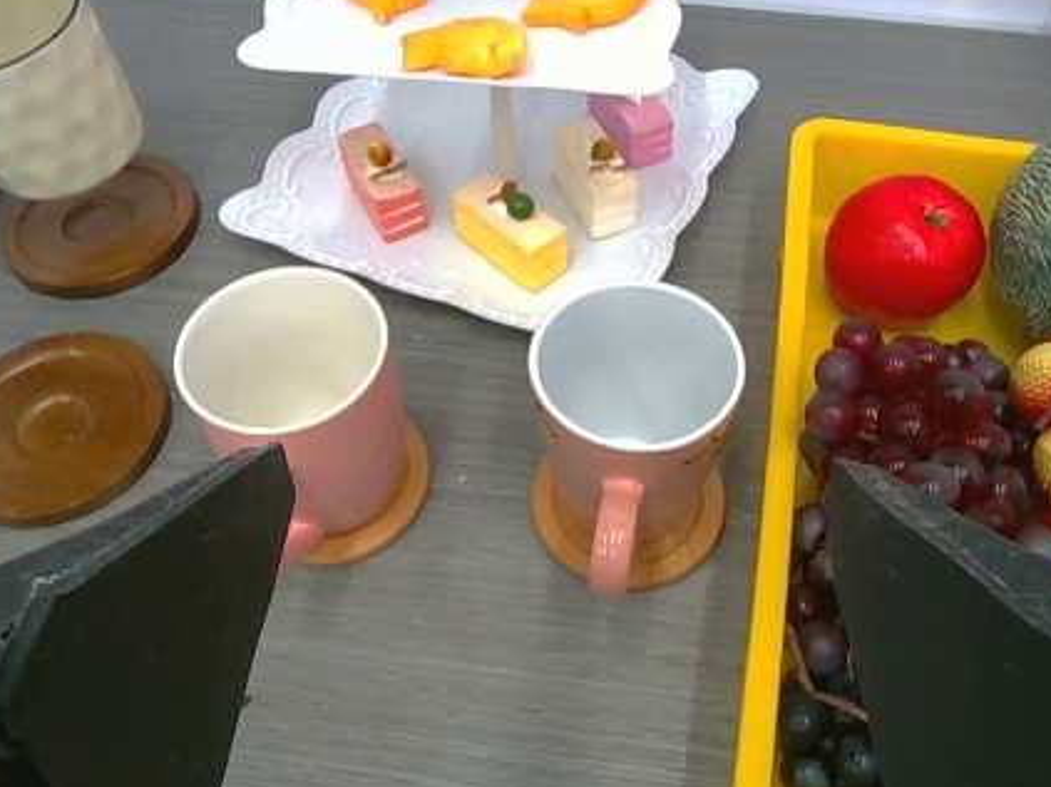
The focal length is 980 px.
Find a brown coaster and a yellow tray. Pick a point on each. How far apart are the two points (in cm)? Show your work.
Brown coaster: pixel (95, 242), depth: about 54.7 cm
Yellow tray: pixel (841, 155), depth: about 52.8 cm
Gap across the image: about 41.8 cm
Depth gap = 54.7 - 52.8 = 1.9 cm
Total distance = sqrt(gap across the image^2 + depth gap^2) = sqrt(41.8^2 + 1.9^2) = 41.8 cm
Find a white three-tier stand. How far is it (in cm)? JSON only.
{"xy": [286, 214], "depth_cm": 55.4}
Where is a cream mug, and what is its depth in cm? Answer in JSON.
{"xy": [38, 55], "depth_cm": 43.3}
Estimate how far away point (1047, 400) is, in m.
0.395
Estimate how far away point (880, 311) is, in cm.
48.9
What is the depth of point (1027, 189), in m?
0.452
